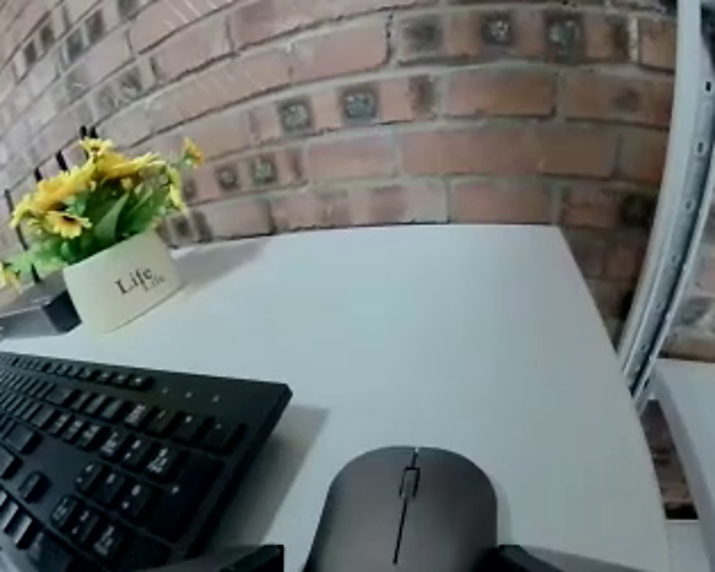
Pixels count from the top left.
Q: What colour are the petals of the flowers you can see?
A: Yellow
Q: Give the depth of the keyboard seen at (101, 446) relative to the camera. Use cm.
A: 13.8 cm
Q: Which is further off, the point at (255, 409) or the point at (557, 171)?
A: the point at (557, 171)
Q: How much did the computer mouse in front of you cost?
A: I can't tell the mouse's price from a photo.
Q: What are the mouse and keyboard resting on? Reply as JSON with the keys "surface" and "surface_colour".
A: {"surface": "tabletop", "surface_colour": "white"}
